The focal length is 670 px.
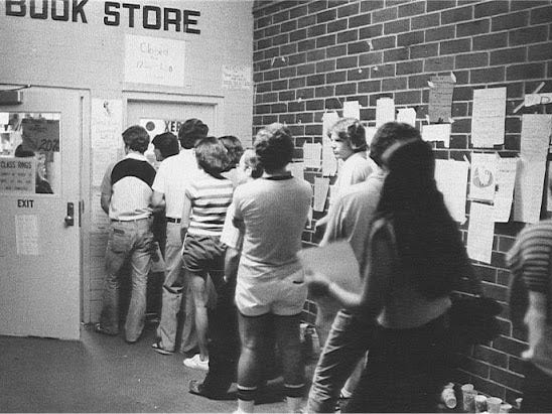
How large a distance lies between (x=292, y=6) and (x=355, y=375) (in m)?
3.30

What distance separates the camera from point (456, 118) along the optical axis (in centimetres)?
410

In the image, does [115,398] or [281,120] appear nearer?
[115,398]

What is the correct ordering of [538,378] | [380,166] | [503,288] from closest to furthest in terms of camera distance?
[538,378] < [380,166] < [503,288]

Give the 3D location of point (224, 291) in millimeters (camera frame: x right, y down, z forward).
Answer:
(-316, 516, 4102)

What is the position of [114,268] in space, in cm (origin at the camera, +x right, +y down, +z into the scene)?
(-124, 47, 516)

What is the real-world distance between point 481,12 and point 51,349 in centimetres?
370

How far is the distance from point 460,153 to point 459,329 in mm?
1777

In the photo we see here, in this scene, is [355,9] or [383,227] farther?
[355,9]

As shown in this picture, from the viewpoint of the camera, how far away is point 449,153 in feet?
13.6

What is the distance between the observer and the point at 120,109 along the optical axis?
227 inches

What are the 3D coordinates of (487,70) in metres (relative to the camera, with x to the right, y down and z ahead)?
(1.20, -0.78, 3.88)

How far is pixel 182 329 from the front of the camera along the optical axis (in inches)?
207

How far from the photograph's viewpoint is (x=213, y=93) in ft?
20.3

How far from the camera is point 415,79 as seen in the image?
4425 mm

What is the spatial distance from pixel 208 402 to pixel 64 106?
2540mm

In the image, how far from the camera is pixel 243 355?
3.32 m

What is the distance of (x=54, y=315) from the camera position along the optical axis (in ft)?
16.8

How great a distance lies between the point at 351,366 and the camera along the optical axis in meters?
3.01

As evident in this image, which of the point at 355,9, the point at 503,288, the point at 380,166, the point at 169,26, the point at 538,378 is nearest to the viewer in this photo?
the point at 538,378

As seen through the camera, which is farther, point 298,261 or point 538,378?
point 298,261

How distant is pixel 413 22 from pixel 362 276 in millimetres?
2564

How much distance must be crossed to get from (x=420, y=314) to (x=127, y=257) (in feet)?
10.6
